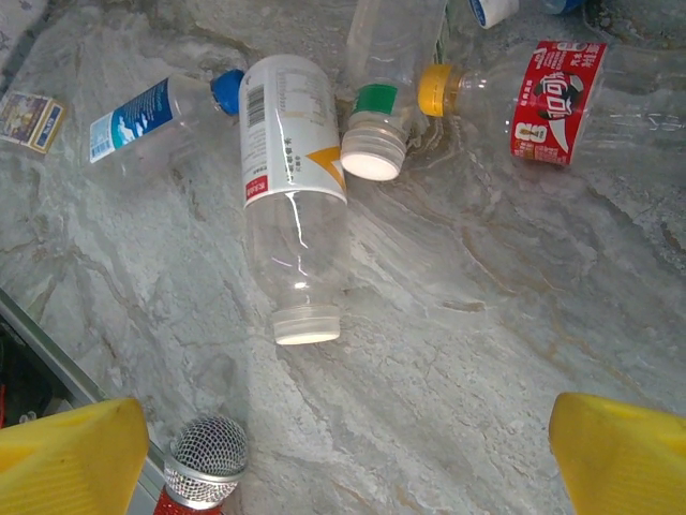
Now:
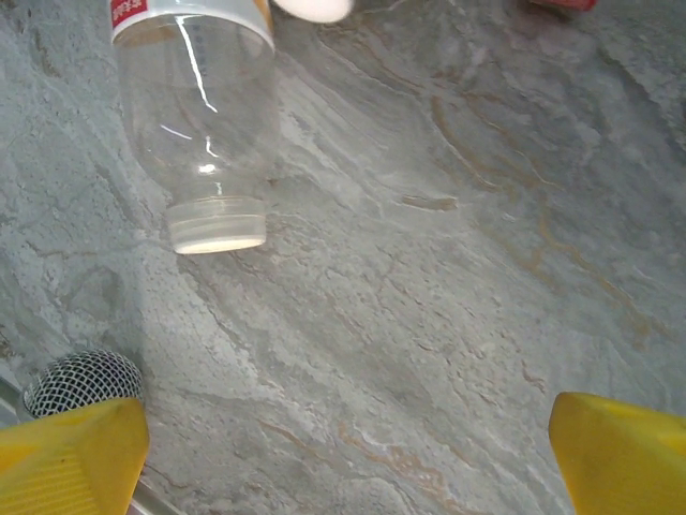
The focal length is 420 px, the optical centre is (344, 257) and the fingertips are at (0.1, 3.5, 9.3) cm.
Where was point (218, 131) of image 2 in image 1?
[308, 256]
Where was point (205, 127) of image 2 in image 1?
[300, 254]
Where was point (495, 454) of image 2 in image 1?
out of view
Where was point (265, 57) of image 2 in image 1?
[340, 208]
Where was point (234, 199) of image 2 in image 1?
[317, 306]
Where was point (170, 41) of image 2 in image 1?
[280, 203]
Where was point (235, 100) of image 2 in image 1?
[320, 233]
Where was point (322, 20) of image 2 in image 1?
[380, 179]
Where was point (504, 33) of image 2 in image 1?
[513, 180]
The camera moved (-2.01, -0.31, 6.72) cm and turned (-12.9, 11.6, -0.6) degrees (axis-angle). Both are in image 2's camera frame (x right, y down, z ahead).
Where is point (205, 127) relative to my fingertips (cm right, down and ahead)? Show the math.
In image 1: (300, 254)
Lens distortion: small, but the shift is too small to rely on once the turn is undone
Depth ≈ 16.6 cm
Right of the camera = (x − centre x) × depth ÷ focal length = (205 − 344) × 16.6 ÷ 420 = -5.5 cm
Down from the camera = (y − centre y) × depth ÷ focal length = (127 − 257) × 16.6 ÷ 420 = -5.1 cm
Offset = (right, down, depth) − fingertips = (-5.5, -5.1, 16.6) − (0.1, 3.5, 9.3) = (-5.6, -8.6, 7.3) cm
Between the fingers? no
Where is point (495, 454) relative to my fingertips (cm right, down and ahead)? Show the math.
In image 1: out of view, so can't triangulate
Depth ≈ 18.4 cm
Right of the camera = (x − centre x) × depth ÷ focal length = (495 − 344) × 18.4 ÷ 420 = 6.6 cm
Down from the camera = (y − centre y) × depth ÷ focal length = (454 − 257) × 18.4 ÷ 420 = 8.6 cm
Offset = (right, down, depth) − fingertips = (6.6, 8.6, 18.4) − (0.1, 3.5, 9.3) = (6.5, 5.1, 9.1) cm
Between the fingers? no
